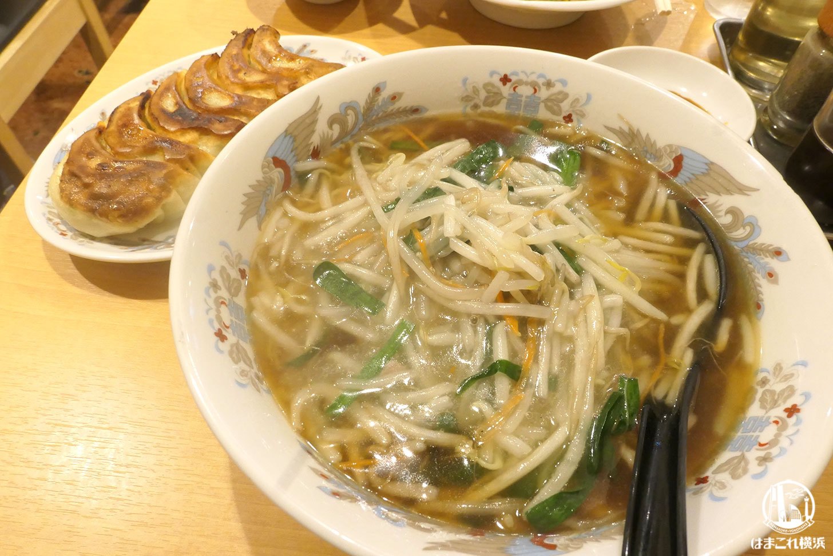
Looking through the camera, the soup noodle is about 21.7 cm away.
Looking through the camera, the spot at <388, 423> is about 20.4 cm away.
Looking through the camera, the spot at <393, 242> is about 22.4 cm away.
